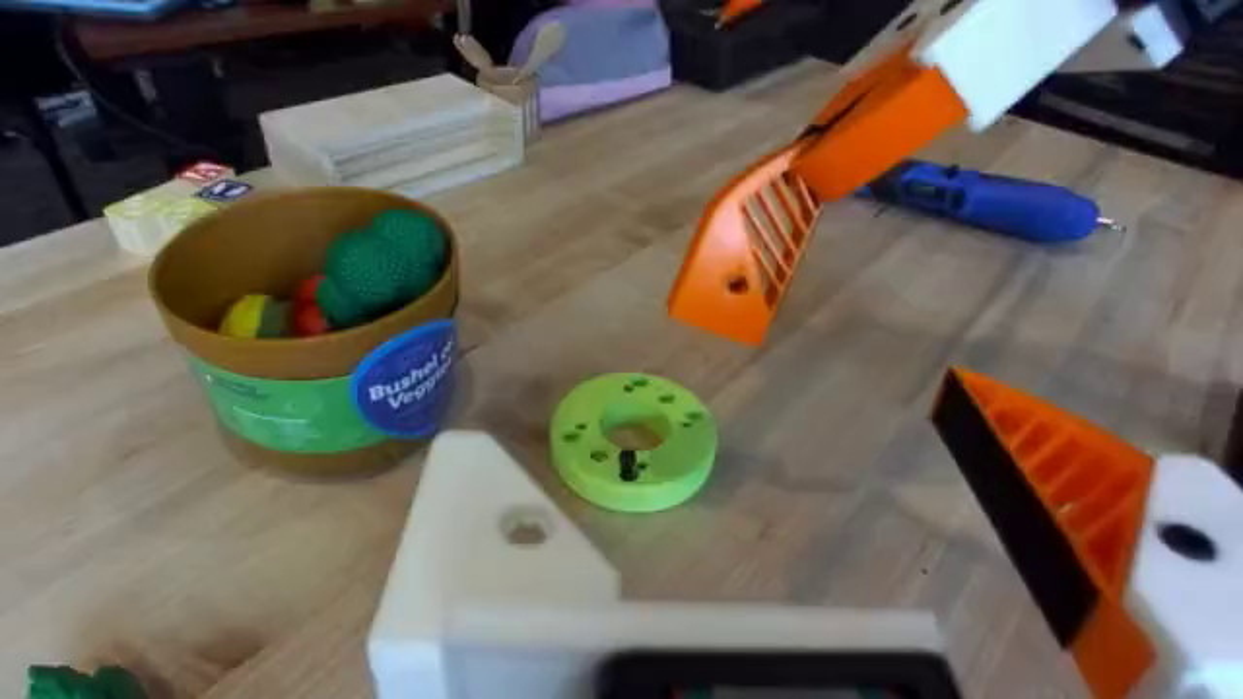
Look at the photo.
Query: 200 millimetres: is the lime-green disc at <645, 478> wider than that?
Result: No.
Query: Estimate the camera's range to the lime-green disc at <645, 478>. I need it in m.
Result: 0.356 metres.
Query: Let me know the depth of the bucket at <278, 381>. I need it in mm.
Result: 311 millimetres.
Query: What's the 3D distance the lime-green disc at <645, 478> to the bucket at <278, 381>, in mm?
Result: 177 millimetres.
